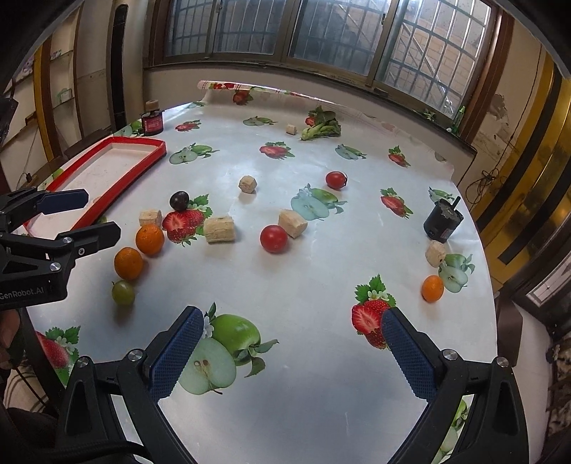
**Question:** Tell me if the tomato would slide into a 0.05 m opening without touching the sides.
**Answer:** yes

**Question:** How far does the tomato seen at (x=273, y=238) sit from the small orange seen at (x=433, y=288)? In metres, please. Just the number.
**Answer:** 0.215

